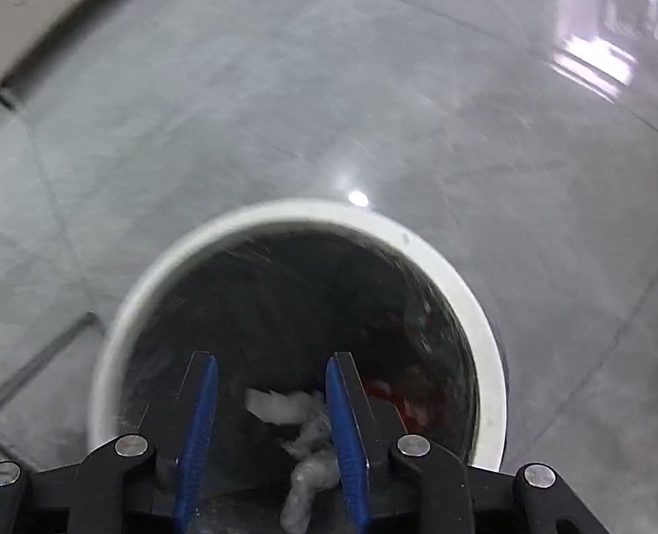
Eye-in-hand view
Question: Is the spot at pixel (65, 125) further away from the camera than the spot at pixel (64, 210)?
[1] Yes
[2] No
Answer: 1

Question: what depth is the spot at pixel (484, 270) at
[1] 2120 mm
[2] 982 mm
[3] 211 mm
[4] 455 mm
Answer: 4

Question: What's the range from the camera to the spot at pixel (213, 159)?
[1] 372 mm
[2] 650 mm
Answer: 2

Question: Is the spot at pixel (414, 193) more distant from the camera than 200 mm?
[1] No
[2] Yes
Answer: 2

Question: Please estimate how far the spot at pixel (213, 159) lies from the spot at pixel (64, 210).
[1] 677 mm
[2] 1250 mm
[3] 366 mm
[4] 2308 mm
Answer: 3

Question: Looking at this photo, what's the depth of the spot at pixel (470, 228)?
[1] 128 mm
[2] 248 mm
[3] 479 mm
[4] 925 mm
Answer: 3

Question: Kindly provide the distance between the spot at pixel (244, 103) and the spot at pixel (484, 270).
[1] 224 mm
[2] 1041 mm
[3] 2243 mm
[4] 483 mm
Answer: 4

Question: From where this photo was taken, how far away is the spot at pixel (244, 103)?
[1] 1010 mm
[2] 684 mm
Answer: 2

